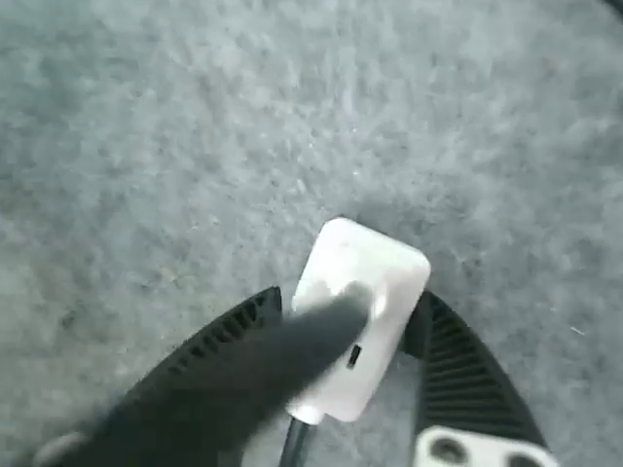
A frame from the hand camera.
1. For this image, determine the depth of the white two-prong plug located at x=369, y=262.
I'd say 116 mm.
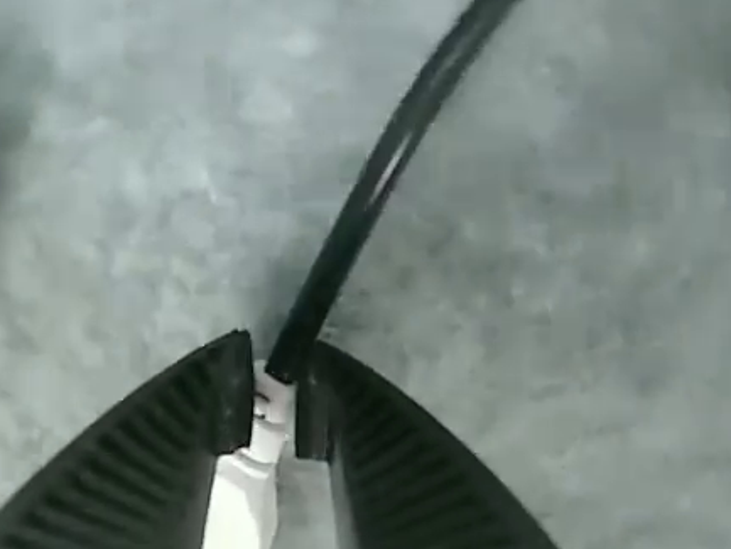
2. For this image, determine the depth of the white two-prong plug located at x=249, y=483.
I'd say 129 mm.
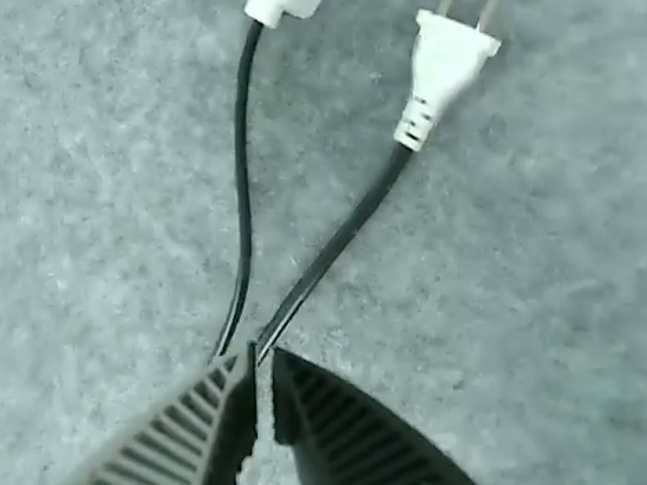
3. For this image, determine the depth of the plug located at x=452, y=56.
I'd say 164 mm.
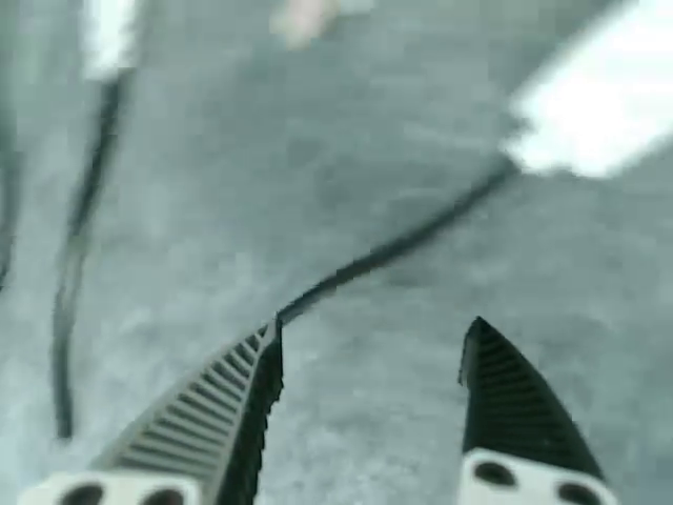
4. For this image, determine the depth of the spot at x=390, y=86.
I'd say 124 mm.
